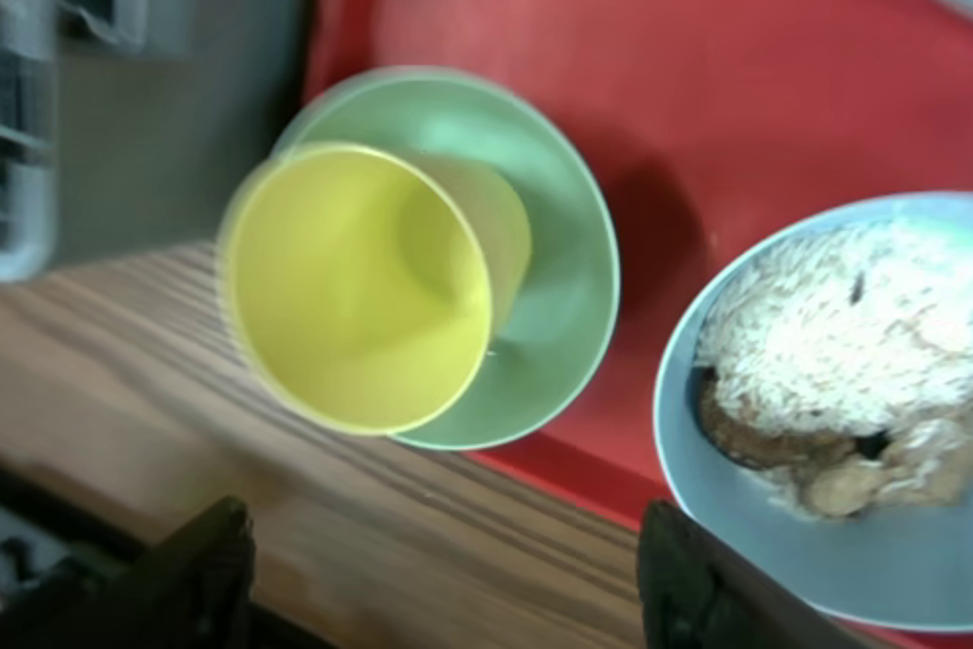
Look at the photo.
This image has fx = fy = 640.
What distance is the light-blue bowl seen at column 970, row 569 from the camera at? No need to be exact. 0.18 m
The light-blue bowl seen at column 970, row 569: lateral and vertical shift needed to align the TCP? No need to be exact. right: 0.15 m, down: 0.08 m
